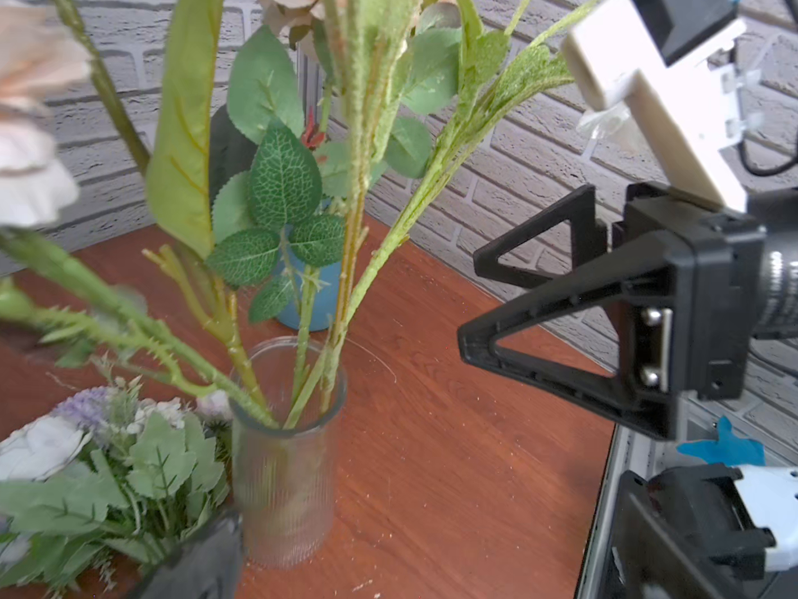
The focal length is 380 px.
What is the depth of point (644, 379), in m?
0.128
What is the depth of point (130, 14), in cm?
45.9
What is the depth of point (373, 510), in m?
0.380
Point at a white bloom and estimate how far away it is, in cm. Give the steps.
Location: (49, 441)
Edges: (16, 431), (44, 479)
Apparent size = √((44 - 16)² + (479 - 431)²) = 56 px
Real size ≈ 3.7 cm
Distance = focal length × real size / apparent size = 380 × 3.7 / 56 = 25.1 cm
